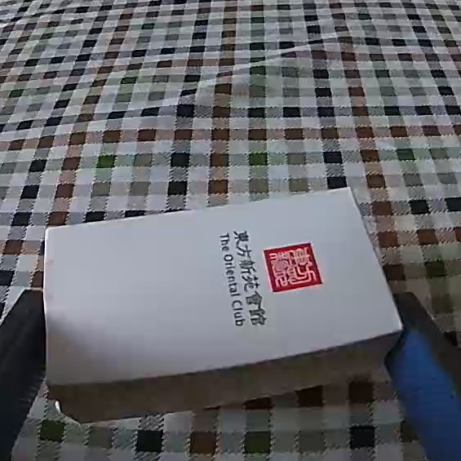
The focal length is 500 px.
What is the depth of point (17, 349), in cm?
8.7
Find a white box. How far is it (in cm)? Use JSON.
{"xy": [252, 299], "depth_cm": 9.9}
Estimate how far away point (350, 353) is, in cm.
9.5
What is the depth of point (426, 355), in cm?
8.5
